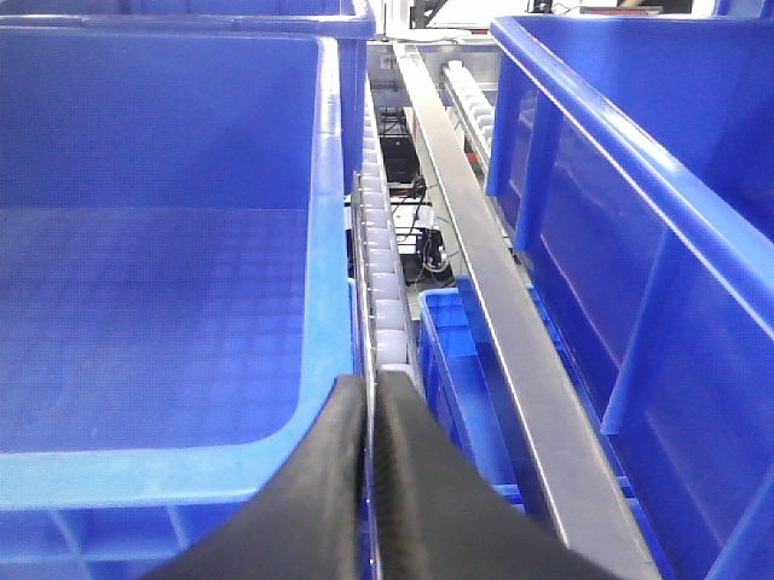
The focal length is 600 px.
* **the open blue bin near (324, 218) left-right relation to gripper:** left
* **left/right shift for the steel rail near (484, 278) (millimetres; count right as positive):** +86
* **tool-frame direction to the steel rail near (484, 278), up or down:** down
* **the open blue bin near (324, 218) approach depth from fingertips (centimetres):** 14.1
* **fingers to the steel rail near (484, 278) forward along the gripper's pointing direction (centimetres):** 29.7
